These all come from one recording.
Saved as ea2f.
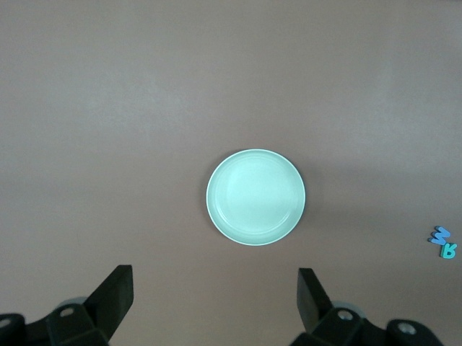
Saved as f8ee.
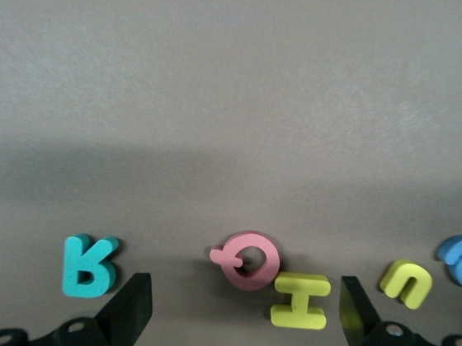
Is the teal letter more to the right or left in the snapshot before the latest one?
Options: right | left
right

